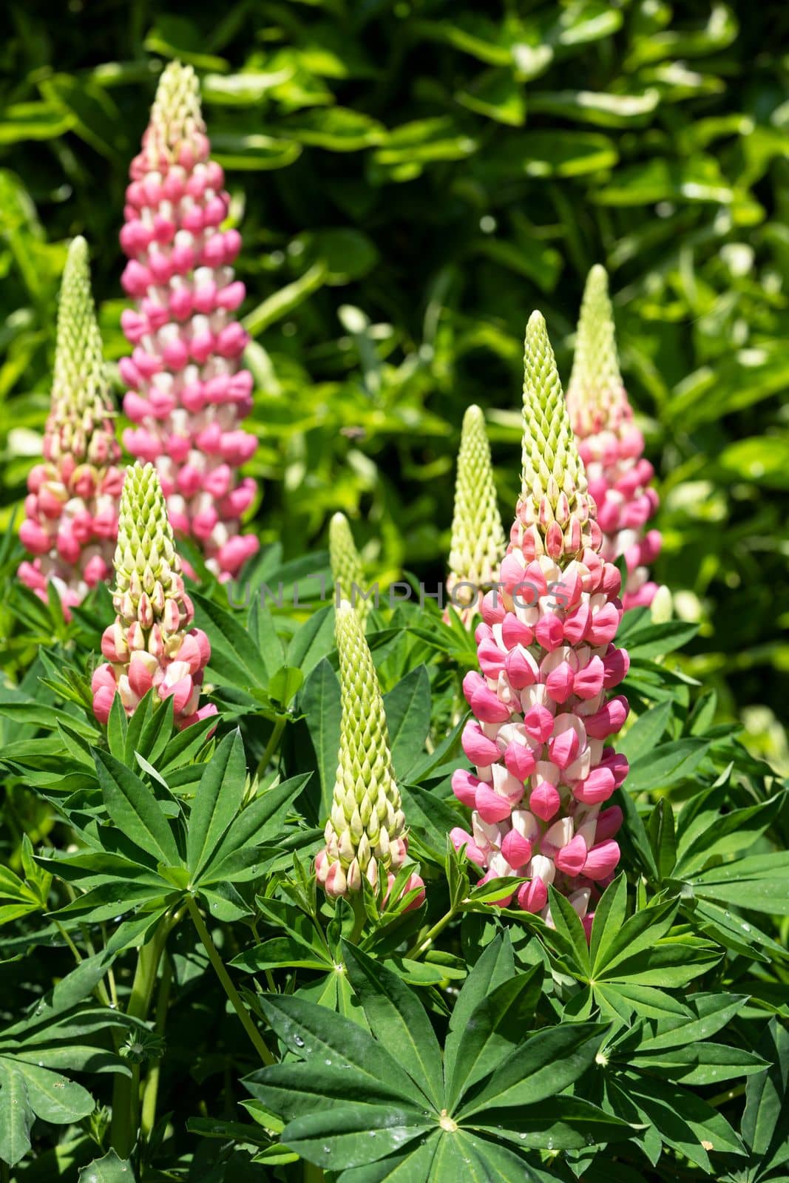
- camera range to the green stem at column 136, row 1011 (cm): 80.5
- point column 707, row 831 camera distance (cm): 84.7
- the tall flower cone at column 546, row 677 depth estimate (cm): 76.4
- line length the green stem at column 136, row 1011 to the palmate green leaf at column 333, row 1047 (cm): 13.7
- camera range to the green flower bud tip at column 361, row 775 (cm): 74.1
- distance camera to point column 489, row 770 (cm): 78.4
